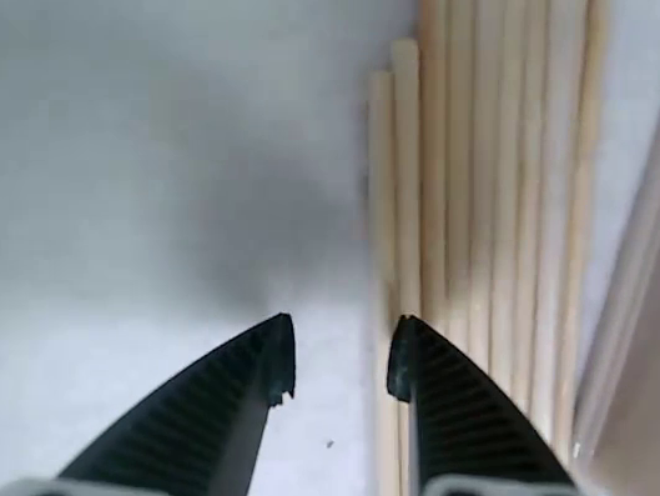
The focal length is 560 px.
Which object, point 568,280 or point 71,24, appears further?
point 568,280

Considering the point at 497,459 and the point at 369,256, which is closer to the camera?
the point at 497,459

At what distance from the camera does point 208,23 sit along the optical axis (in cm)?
10.9

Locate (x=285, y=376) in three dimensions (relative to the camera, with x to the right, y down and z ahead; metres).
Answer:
(-0.010, 0.027, 0.119)

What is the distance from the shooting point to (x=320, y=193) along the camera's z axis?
4.85 inches

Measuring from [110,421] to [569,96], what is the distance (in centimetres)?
12.8

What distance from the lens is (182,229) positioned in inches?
4.67

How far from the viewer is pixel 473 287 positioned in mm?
137

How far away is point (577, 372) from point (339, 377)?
6.7cm

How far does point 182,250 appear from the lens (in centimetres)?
12.0

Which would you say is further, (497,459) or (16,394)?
(16,394)

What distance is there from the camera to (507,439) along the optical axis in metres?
0.089

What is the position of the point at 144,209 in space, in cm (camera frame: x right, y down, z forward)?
(-3.9, -0.8, 11.6)

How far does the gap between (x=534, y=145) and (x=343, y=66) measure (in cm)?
4.9

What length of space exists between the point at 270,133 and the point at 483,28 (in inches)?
2.00

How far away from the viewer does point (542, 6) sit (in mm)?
123

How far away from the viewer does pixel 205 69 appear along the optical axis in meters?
0.111
